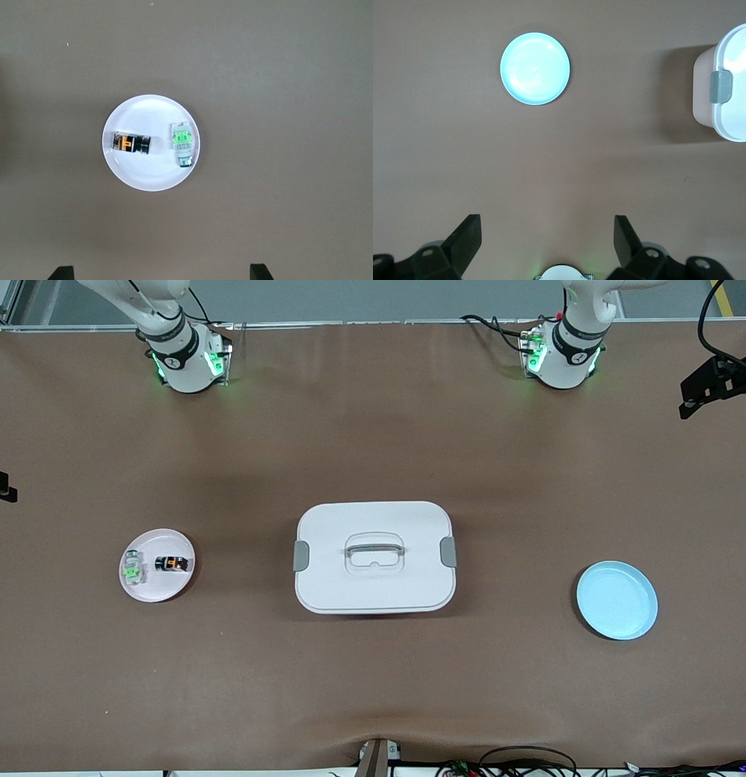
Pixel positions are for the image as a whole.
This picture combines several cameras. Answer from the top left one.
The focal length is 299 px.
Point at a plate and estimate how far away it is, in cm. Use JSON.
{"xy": [149, 177], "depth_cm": 58.9}
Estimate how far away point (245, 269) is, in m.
0.64
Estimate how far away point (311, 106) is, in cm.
55.7
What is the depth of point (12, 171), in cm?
59.6
